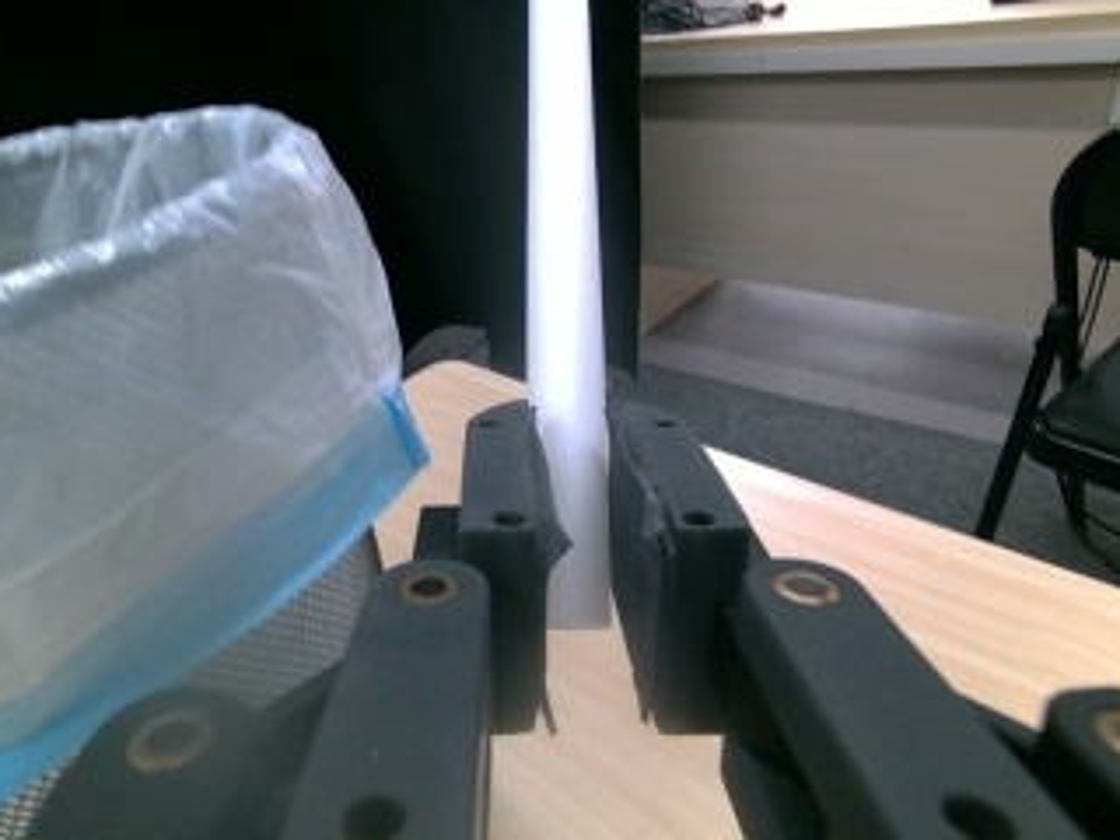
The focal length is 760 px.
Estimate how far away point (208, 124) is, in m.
0.271
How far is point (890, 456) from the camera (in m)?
1.494
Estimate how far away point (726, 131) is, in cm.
159.5
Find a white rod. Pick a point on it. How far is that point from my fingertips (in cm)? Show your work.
Where the fingertips would meet: pixel (563, 463), depth: about 11.2 cm
White rod: pixel (561, 264), depth: about 12.4 cm
Ahead = object depth - fingertip depth = 12.4 - 11.2 = 1.2 cm
Right of the fingertips: about 0.1 cm
Down from the fingertips: about -3.2 cm
Distance = sqrt(ahead^2 + right^2 + down^2) = sqrt(1.2^2 + 0.1^2 + (-3.2)^2) = 3.4 cm
